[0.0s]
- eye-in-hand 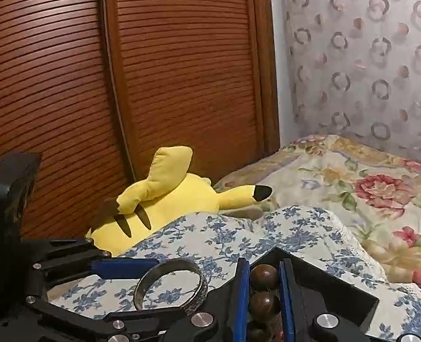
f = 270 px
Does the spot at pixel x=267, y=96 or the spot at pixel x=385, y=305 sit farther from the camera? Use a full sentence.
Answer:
Comparing the spot at pixel x=267, y=96 with the spot at pixel x=385, y=305, the object at greater depth is the spot at pixel x=267, y=96.
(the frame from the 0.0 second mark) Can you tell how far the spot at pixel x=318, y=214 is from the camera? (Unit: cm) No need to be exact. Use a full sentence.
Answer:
In camera coordinates, the spot at pixel x=318, y=214 has a depth of 77 centimeters.
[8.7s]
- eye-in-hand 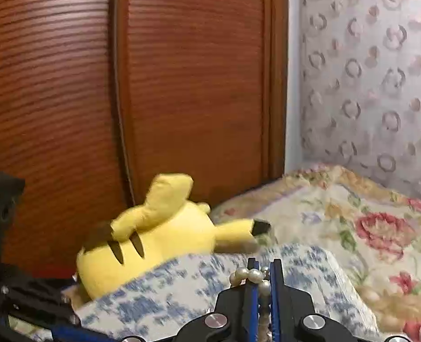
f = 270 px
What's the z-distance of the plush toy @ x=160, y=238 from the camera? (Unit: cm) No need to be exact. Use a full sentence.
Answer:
The z-distance from the camera to the plush toy @ x=160, y=238 is 68 centimeters.
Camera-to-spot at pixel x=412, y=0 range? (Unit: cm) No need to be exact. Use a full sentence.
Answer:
The spot at pixel x=412, y=0 has a depth from the camera of 121 centimeters.
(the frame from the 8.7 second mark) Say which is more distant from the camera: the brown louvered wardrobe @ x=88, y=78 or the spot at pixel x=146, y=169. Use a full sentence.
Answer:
Of the brown louvered wardrobe @ x=88, y=78 and the spot at pixel x=146, y=169, the one sitting further away is the spot at pixel x=146, y=169.
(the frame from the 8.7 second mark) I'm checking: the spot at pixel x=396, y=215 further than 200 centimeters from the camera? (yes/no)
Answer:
No.
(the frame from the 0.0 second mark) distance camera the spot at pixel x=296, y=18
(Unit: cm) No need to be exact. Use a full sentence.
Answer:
The estimated depth of the spot at pixel x=296, y=18 from the camera is 191 centimeters.
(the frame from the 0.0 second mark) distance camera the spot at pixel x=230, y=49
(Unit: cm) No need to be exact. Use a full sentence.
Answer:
Along the camera's viewing axis, the spot at pixel x=230, y=49 is 113 centimeters out.
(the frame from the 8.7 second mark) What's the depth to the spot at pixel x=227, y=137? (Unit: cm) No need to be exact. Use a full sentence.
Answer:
The photo places the spot at pixel x=227, y=137 at a depth of 116 centimeters.
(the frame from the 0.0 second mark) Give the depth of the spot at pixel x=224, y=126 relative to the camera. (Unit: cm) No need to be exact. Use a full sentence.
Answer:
The range from the camera to the spot at pixel x=224, y=126 is 120 centimeters.
